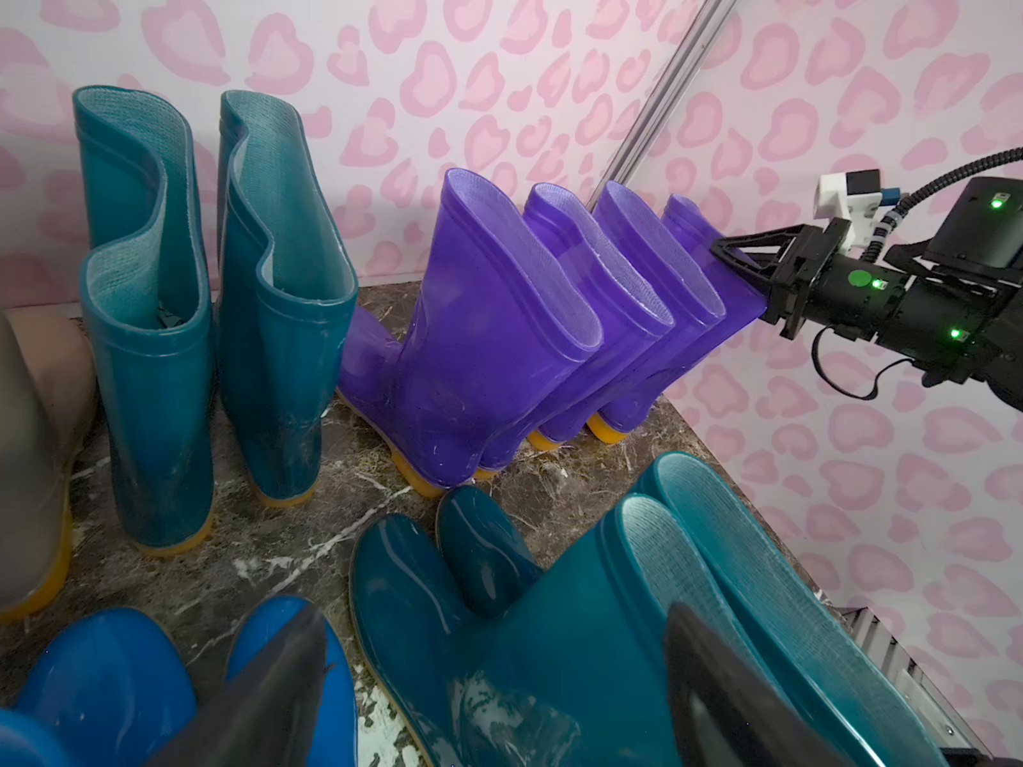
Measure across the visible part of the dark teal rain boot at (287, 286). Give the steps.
Real size ≈ 28.9 cm
Endpoints: (285, 506), (289, 105)
Size in the image = √((289 - 285)² + (506 - 105)²) = 401 px
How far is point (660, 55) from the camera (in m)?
0.640
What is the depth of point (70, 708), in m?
0.248
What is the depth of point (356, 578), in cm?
35.8
